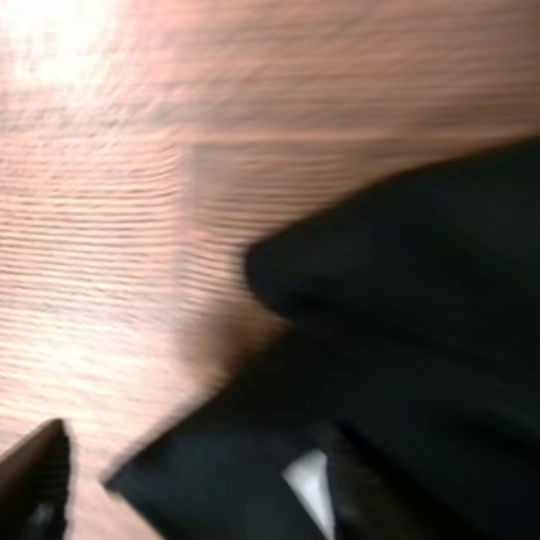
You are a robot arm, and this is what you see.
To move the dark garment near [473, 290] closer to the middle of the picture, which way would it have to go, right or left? Left
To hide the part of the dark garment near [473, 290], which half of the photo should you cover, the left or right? Right
